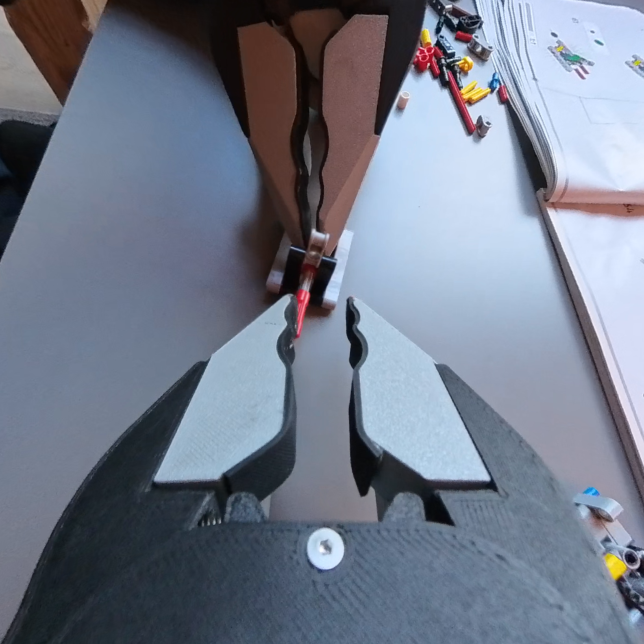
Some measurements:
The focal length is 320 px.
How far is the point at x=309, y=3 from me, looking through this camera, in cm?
13.9
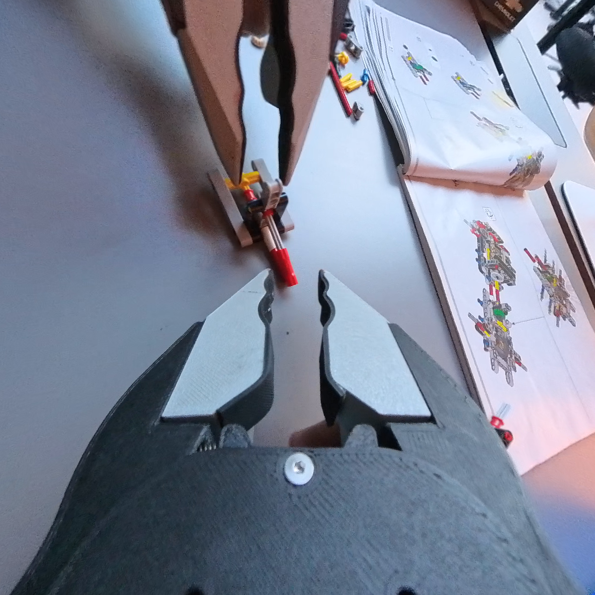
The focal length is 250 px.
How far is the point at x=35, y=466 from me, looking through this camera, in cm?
10.6
